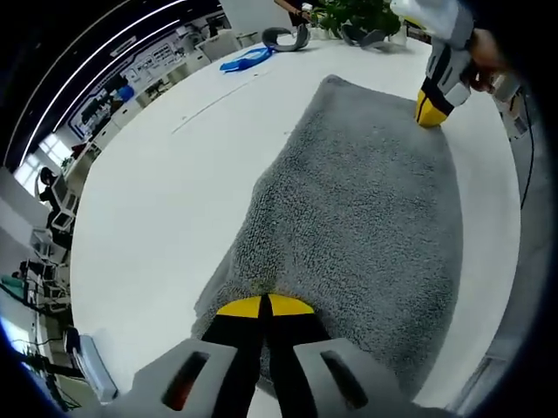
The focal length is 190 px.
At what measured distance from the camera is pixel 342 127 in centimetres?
17.0

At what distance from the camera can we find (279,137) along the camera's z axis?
206 mm

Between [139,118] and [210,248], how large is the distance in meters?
0.742

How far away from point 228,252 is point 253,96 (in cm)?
28.5

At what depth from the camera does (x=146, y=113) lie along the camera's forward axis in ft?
1.734

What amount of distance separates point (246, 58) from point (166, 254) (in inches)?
21.65

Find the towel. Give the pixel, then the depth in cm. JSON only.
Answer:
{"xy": [366, 200], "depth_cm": 12.0}

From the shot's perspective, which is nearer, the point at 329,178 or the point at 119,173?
the point at 329,178

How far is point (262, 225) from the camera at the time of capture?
0.428 ft

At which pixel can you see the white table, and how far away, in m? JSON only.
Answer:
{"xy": [166, 200], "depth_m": 0.207}

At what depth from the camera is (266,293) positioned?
107 mm

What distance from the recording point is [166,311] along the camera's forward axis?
135 mm

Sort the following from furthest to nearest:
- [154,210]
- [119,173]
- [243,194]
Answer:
[119,173], [154,210], [243,194]

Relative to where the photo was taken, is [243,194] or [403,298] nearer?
[403,298]

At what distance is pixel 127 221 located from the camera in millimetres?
216

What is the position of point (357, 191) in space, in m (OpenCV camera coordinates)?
(0.063, -0.015, 0.126)

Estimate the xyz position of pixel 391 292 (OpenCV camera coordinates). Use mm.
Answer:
(70, 48, 86)

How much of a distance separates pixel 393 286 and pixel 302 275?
5.9cm

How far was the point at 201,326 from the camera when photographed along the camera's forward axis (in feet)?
0.347
